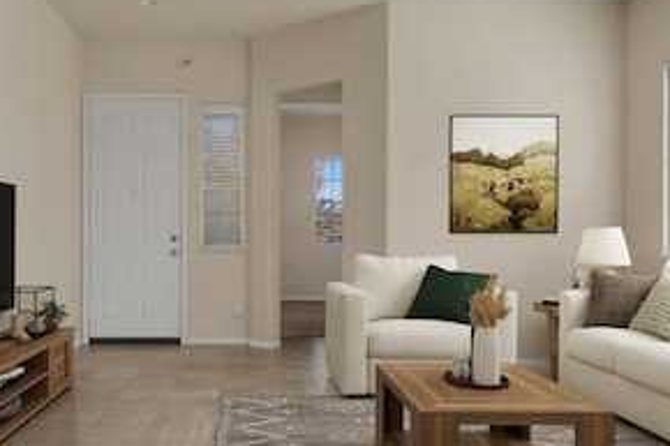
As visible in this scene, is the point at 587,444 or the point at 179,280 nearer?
the point at 587,444

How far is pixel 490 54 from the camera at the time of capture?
19.9 ft

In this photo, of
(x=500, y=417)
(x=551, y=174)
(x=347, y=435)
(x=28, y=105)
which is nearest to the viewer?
(x=500, y=417)

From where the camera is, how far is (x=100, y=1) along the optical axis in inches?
226

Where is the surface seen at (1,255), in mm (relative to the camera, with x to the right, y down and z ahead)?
(-2028, 196, 4299)

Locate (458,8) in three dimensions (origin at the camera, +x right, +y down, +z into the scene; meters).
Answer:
(0.94, -1.69, 6.05)

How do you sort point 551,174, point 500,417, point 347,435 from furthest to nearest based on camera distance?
point 551,174, point 347,435, point 500,417

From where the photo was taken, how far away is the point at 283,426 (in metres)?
4.00

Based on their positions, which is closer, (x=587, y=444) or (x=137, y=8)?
(x=587, y=444)

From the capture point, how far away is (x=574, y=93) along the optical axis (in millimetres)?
6167

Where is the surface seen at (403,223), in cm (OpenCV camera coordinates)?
(51, 0, 598)

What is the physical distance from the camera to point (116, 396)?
4.65m

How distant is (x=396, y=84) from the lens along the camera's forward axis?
5983 mm

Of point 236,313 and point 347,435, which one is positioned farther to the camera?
point 236,313

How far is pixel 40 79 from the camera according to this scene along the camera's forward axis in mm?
5479

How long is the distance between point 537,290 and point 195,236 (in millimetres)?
3080

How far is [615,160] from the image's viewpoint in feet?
20.4

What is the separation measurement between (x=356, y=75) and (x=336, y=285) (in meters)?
2.04

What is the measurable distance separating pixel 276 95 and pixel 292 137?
3.91 meters

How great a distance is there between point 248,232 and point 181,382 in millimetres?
2156

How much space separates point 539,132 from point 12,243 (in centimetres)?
407

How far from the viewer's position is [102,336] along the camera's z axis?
6.88m

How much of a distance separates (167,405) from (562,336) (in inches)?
100
